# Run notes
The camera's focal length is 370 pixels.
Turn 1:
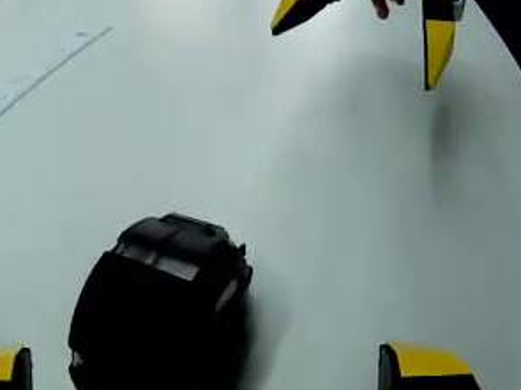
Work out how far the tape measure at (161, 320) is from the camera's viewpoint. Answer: Roughly 0.109 m
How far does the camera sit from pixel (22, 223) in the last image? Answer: Roughly 0.231 m
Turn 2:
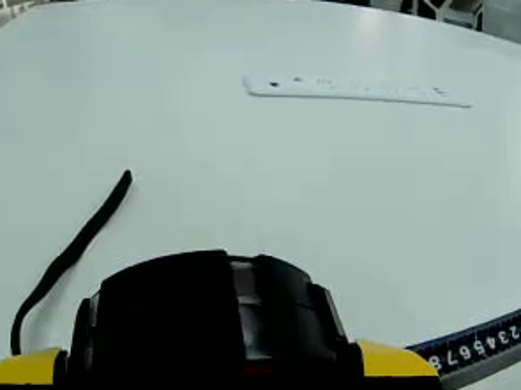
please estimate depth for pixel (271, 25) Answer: Roughly 0.603 m
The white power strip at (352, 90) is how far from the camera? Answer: Roughly 0.409 m
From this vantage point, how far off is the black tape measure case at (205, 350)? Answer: Roughly 0.074 m
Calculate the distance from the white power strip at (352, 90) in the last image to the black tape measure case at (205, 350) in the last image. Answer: Roughly 0.386 m
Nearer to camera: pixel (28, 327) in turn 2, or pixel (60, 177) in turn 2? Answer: Pixel (28, 327) in turn 2
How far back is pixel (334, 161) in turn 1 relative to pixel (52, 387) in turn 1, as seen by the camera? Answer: Roughly 0.117 m
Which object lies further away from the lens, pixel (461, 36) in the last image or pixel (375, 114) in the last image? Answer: Pixel (461, 36) in the last image
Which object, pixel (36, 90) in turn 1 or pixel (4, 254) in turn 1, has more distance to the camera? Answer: Pixel (36, 90) in turn 1
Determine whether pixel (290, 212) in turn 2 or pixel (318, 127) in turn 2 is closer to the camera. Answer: Pixel (290, 212) in turn 2
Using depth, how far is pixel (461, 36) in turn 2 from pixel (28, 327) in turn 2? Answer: Roughly 1.073 m
